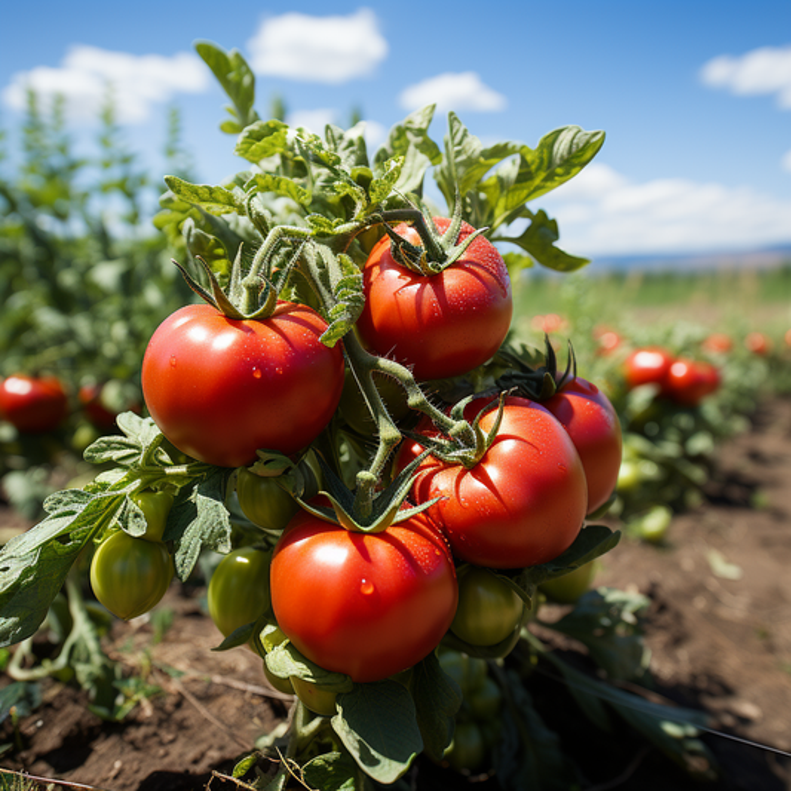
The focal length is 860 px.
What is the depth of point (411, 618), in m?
0.341
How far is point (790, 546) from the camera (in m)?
1.139
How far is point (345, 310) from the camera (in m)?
0.345
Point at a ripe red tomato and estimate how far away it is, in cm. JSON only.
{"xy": [241, 382], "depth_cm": 33.7}
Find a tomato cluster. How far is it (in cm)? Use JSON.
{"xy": [671, 374], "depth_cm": 113.8}
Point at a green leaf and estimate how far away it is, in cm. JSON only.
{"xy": [435, 705], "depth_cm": 37.6}
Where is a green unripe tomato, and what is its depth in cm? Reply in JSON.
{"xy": [129, 575], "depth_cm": 37.2}
